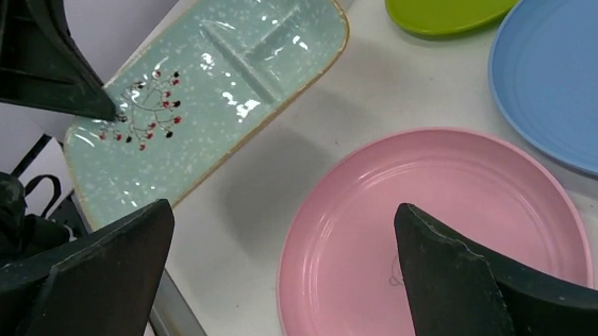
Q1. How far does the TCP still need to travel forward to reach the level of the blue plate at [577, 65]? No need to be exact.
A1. About 16 centimetres, forward only.

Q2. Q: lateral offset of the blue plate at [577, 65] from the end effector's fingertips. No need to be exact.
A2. From here, 20 centimetres right.

